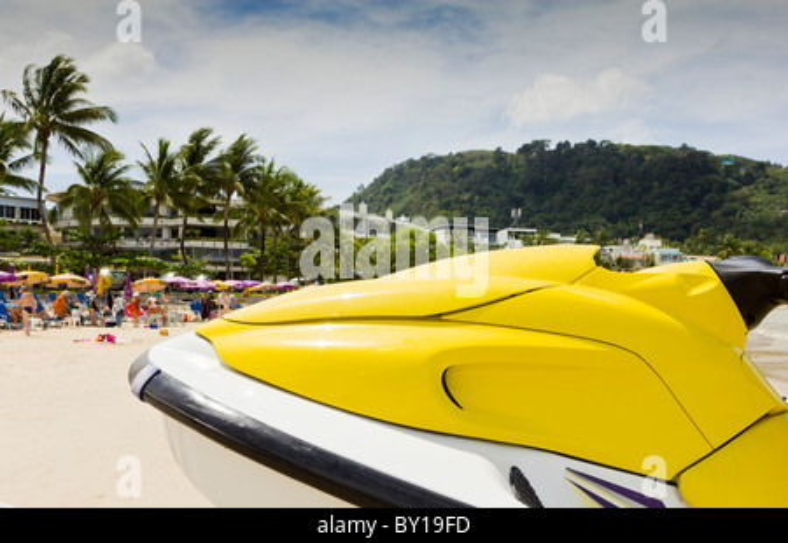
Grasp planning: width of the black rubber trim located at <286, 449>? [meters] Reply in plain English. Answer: I'd say 0.08 metres.
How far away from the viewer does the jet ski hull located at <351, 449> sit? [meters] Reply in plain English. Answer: The jet ski hull located at <351, 449> sits about 1.69 metres away.
